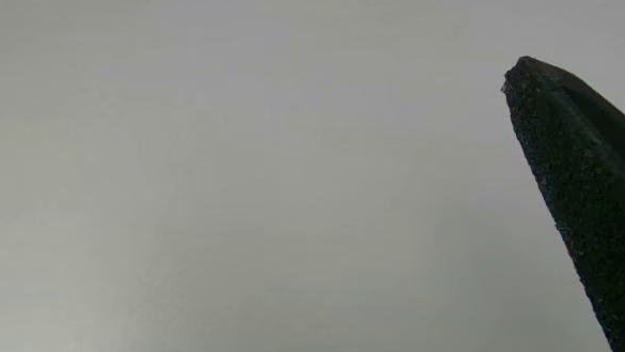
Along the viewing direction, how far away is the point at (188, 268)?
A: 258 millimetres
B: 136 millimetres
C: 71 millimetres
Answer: A
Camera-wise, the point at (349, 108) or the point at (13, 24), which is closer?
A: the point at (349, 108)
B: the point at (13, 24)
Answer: A
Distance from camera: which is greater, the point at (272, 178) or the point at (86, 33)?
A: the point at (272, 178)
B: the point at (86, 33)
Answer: B
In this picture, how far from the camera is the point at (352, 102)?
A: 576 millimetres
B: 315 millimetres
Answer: B
